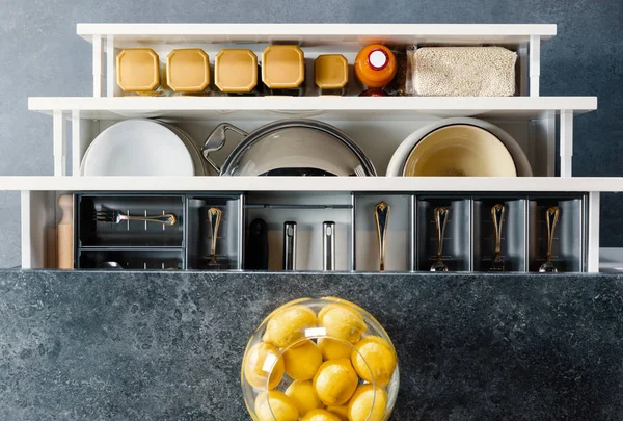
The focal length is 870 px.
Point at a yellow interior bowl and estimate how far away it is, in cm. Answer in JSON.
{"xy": [460, 154], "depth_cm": 172.7}
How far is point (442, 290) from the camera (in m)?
1.593
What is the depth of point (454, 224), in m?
1.693
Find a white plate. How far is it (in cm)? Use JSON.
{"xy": [458, 121], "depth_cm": 171.5}
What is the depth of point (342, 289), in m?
1.596
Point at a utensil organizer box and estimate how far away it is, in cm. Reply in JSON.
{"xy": [349, 230], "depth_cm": 179.4}
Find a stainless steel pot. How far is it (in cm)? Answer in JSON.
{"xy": [289, 152], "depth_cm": 171.8}
